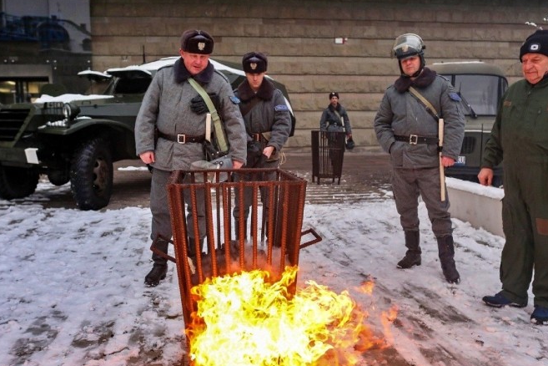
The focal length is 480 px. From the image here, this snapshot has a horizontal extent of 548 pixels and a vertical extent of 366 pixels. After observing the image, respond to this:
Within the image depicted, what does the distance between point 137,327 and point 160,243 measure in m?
0.90

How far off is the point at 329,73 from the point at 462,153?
720cm

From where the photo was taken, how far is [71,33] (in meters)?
13.5

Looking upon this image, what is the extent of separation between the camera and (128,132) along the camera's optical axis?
22.1 ft

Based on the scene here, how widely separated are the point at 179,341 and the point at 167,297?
2.42 ft

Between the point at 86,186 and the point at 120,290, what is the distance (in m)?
2.95

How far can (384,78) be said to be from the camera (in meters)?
14.9

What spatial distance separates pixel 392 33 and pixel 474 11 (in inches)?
105

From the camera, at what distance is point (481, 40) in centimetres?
1510

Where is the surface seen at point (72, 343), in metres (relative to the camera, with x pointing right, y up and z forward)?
(-1.18, -0.95, 2.77)

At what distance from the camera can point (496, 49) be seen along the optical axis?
15193 millimetres

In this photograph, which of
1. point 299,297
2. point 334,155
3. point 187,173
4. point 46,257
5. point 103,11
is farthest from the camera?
point 103,11

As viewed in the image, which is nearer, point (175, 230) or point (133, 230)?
point (175, 230)

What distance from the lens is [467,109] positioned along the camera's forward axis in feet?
28.0

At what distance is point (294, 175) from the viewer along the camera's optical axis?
7.94 ft

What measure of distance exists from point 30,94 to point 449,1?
42.6 ft

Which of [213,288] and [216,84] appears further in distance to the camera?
[216,84]

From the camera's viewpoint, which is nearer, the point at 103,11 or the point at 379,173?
the point at 379,173

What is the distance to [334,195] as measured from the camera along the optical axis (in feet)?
25.4

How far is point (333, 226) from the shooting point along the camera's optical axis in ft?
19.1

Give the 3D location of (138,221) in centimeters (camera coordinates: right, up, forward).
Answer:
(-167, -48, 584)

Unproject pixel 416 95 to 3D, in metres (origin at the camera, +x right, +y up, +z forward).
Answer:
(1.17, 0.72, 3.99)

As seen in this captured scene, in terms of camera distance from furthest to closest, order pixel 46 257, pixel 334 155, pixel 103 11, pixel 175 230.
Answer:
pixel 103 11 → pixel 334 155 → pixel 46 257 → pixel 175 230
